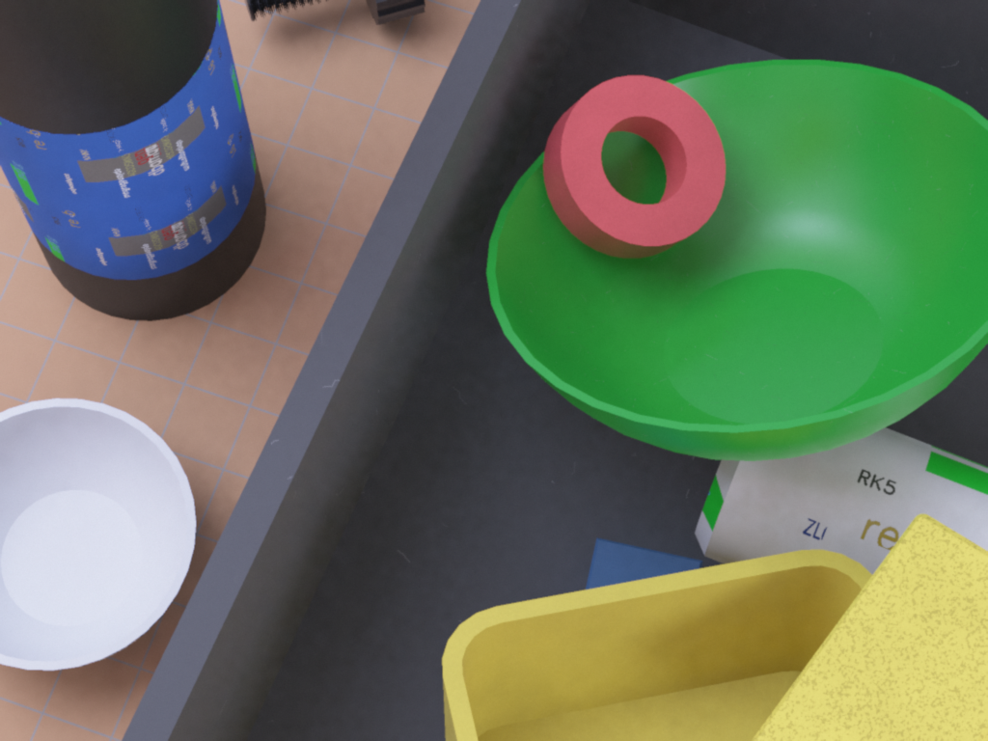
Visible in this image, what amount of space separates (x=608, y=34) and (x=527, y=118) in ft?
0.19

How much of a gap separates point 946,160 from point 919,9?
70mm

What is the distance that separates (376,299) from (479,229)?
0.440ft

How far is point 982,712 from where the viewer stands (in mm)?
652

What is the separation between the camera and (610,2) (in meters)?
0.88

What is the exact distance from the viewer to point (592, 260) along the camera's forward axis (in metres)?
0.78

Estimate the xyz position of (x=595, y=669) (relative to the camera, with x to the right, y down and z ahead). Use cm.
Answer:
(3.4, 9.9, 73.1)

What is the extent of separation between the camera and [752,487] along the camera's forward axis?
0.74m

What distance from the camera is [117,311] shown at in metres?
0.83

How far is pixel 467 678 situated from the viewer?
0.70 m

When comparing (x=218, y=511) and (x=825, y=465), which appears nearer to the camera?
(x=825, y=465)

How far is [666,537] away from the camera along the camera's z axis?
2.620 ft

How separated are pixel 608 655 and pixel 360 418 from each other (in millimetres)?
117

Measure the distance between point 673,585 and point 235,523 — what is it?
141 mm

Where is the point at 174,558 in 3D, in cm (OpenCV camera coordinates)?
(-11.3, 6.7, 77.9)

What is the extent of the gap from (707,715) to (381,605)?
0.12 meters

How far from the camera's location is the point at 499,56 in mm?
745

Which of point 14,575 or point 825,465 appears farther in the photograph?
point 14,575

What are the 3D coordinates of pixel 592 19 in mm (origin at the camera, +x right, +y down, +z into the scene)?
(39, -140, 875)

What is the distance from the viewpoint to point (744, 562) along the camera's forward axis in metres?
0.71
